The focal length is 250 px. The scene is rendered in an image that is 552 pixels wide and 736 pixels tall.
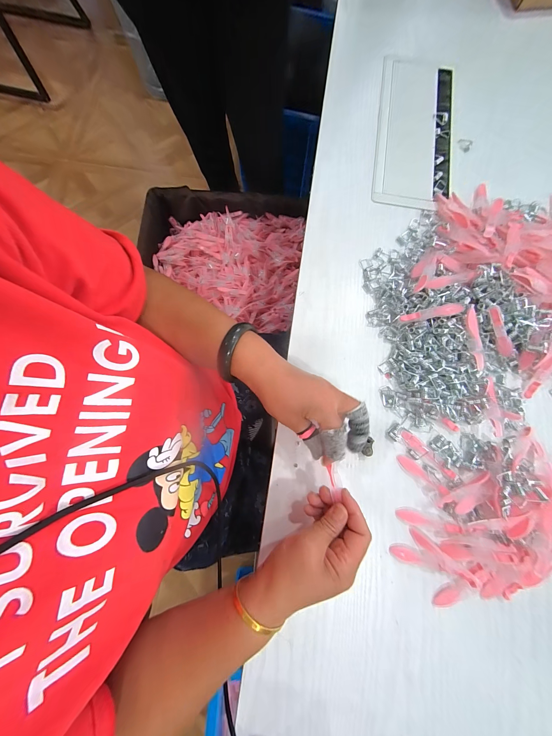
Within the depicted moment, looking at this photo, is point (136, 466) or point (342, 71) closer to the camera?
point (136, 466)

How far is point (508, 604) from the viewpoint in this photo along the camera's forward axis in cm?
30.7

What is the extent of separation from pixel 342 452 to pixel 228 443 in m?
0.19

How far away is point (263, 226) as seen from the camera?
2.540 ft

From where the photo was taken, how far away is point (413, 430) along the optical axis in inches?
12.82

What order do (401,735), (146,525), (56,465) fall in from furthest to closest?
1. (401,735)
2. (146,525)
3. (56,465)

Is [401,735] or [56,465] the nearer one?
[56,465]

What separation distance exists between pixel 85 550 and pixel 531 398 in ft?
1.68

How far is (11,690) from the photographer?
136 millimetres

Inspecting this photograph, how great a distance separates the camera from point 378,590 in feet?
0.96

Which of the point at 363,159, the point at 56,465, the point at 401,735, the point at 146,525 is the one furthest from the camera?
the point at 363,159

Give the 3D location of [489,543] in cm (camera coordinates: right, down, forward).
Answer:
(24.6, 20.1, 29.0)

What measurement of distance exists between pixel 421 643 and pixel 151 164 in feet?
5.71

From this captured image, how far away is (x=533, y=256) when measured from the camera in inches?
13.48

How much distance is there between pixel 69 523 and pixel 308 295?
33.8 centimetres

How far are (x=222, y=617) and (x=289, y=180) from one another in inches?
50.33

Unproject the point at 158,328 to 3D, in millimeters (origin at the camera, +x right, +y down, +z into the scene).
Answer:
(-133, -45, 285)

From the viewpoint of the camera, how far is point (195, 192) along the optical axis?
2.407 feet

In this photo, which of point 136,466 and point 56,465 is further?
point 136,466

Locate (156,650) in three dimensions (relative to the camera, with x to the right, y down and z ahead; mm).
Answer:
(-116, 273, 244)

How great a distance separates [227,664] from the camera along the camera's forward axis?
0.22 metres

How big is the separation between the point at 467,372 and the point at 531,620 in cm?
30.4

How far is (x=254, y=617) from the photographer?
0.725 ft
